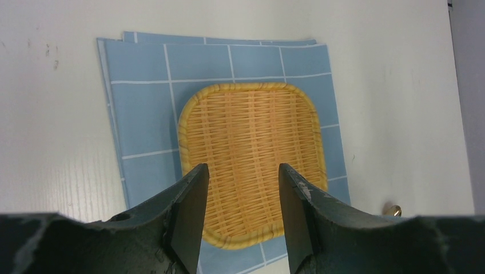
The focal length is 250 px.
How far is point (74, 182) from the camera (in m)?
0.248
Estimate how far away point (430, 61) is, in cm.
53.4
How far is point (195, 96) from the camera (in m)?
0.285
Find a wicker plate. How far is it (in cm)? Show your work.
Position in the image: (250, 125)
Opposite edges: (242, 84), (263, 240)
Size in the image = √((263 - 242)² + (240 - 84)²) = 157 px
True size ≈ 19.8 cm
Distance from the camera = focal length · true size / size in the image = 250 · 19.8 / 157 = 31.5 cm
